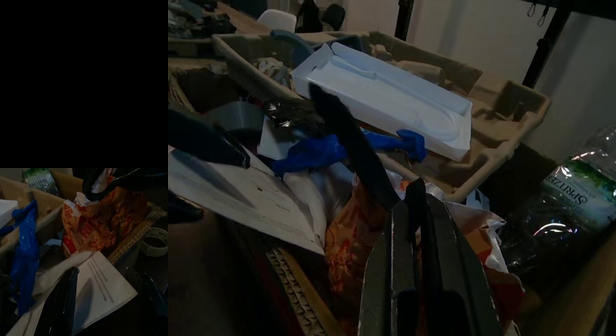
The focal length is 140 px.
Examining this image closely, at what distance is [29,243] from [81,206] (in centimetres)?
7.7

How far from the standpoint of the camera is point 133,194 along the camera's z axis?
7.43 inches

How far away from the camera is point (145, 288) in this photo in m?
0.079

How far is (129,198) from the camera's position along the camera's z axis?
190 mm

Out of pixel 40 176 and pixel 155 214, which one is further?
pixel 40 176

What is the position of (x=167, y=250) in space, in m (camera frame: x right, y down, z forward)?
(0.231, -0.003, 0.385)

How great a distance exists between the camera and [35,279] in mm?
168

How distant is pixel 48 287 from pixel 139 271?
11.0 centimetres

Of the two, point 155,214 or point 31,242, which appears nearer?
point 31,242

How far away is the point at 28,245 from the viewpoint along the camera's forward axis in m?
0.151

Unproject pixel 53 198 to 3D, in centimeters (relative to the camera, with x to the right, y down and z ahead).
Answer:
(-4.9, -8.5, 23.0)

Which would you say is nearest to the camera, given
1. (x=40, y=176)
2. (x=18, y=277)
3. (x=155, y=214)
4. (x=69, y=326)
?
(x=69, y=326)

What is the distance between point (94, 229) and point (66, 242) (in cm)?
4.4

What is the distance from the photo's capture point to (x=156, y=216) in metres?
0.214

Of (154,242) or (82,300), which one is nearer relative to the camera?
(82,300)

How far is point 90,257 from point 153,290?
10.4 centimetres

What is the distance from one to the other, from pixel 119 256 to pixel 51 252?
0.379ft

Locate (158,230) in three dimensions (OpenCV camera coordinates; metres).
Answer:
(0.220, -0.063, 0.410)

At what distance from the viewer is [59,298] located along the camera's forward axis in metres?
0.074

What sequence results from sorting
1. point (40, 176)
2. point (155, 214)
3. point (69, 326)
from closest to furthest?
point (69, 326)
point (155, 214)
point (40, 176)

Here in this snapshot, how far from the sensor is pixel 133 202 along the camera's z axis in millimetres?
194

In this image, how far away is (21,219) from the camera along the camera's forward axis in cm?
19.1
